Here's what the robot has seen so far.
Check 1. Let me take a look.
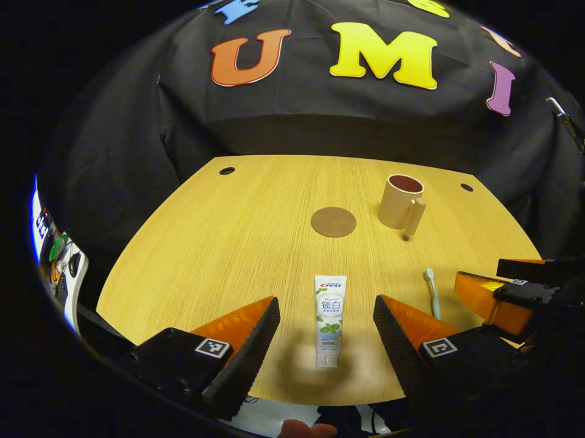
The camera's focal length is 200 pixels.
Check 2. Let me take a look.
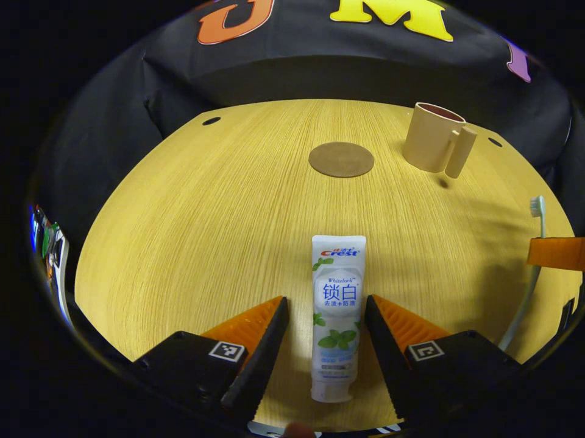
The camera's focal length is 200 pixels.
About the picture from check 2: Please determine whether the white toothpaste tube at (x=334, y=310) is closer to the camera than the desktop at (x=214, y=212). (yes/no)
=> yes
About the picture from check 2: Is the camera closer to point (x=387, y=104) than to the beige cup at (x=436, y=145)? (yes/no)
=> no
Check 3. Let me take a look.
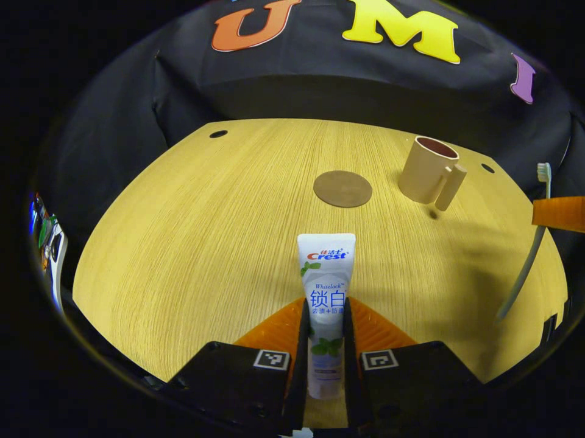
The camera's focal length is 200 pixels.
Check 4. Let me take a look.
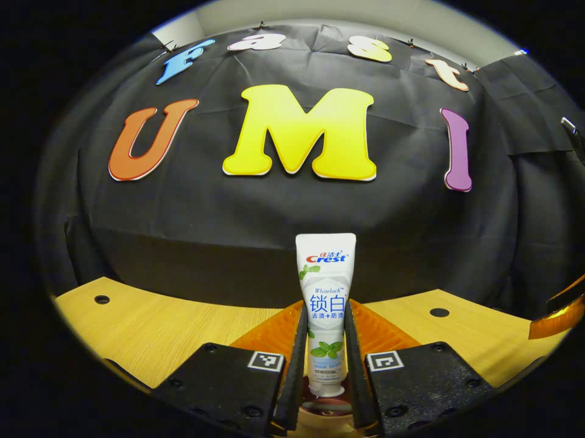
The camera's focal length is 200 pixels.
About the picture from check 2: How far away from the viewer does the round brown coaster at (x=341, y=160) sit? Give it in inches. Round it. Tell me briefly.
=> Approximately 9 in.
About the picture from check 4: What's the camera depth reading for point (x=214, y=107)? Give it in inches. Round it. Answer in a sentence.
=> It's roughly 16 in from the lens.
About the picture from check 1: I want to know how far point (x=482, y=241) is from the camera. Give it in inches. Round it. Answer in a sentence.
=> Point (x=482, y=241) sits about 11 in away.
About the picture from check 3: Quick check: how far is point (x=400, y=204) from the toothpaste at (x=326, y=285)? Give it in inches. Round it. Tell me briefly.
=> Around 8 in.
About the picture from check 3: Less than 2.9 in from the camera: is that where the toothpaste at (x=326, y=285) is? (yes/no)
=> no
